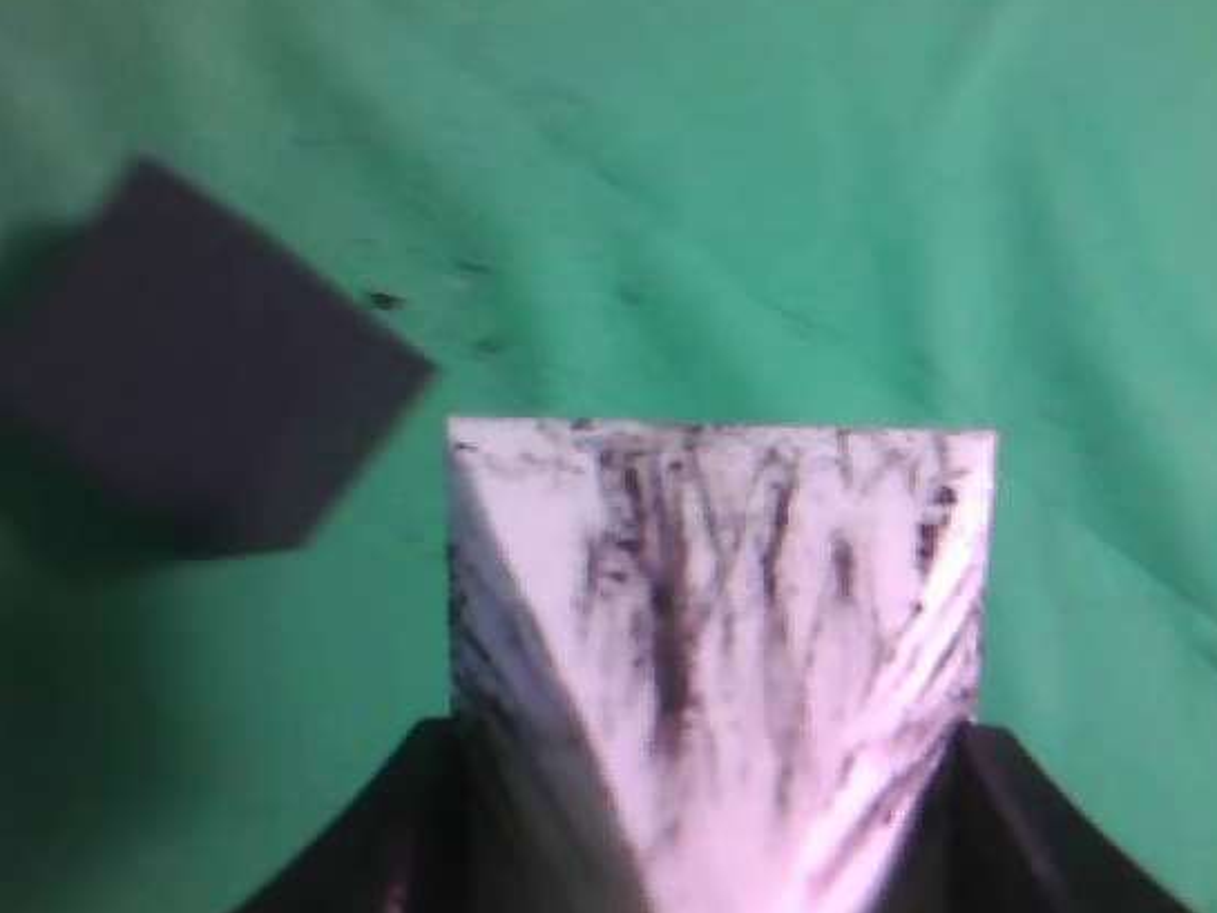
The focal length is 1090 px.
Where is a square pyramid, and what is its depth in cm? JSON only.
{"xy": [717, 623], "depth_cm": 9.0}
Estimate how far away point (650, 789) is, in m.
0.085
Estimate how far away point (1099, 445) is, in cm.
30.1
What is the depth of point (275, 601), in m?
0.259
